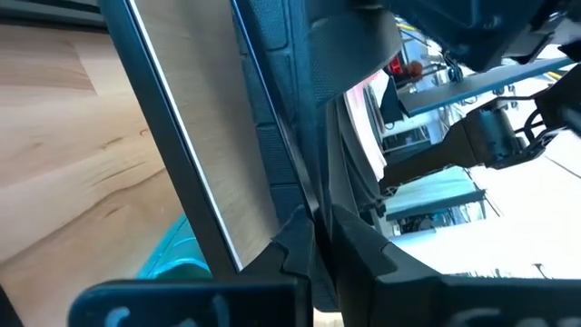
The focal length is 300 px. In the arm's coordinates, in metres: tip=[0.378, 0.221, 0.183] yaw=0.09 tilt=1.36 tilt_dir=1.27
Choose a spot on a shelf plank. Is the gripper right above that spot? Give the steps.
Shelf plank: at (204, 136)
Going straight down, the gripper lands at: (229, 246)
Offset right in the image ≈ -0.034 m
Offset up in the image ≈ 0.031 m
Image right, in the arm's axes = (cos(yaw), sin(yaw)) = (cos(0.09), sin(0.09)) = (0.996, 0.090)
Image up, in the arm's axes = (-sin(yaw), cos(yaw)) = (-0.090, 0.996)
Move = offset right × image right + offset up × image up = -0.034 × (0.996, 0.090) + 0.031 × (-0.090, 0.996) = (-0.037, 0.028) m
Goal = tip + move = (0.378, 0.221) + (-0.037, 0.028) = (0.341, 0.249) m
Distance to move = √((-0.037)² + 0.028²) = 0.046 m
Lined up (within 0.02 m)? 0.046 ≥ 0.02, so no
